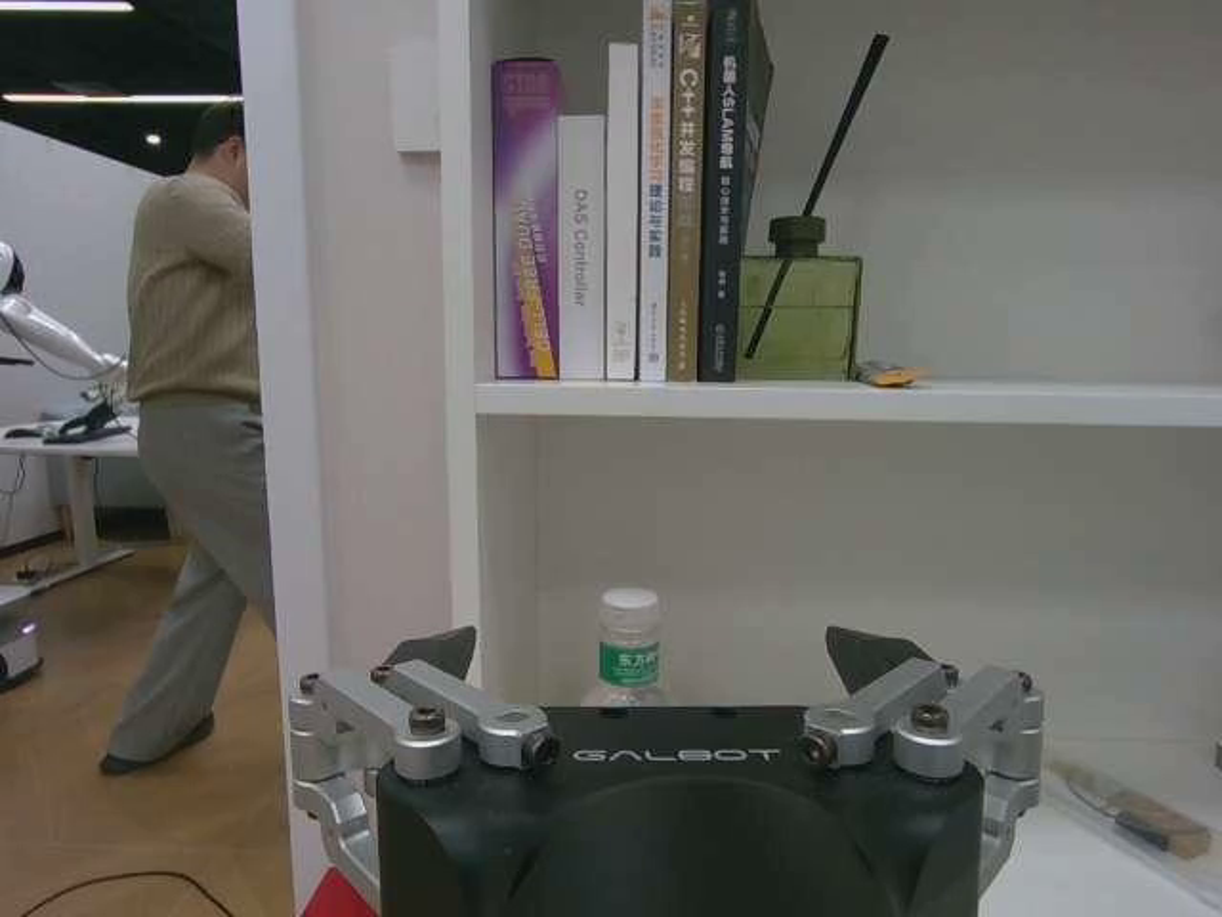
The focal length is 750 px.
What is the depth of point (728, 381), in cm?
49.4
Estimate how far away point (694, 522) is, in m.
0.701
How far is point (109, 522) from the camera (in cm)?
402.8
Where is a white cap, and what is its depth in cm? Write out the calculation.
Position in the image: (631, 610)
Edge pixels: (602, 610), (659, 610)
Apparent size = 659 - 602 = 57 px
Physical size: about 3.8 cm
Distance from the camera = focal length * physical size / apparent size = 750 * 3.8 / 57 = 50.0 cm
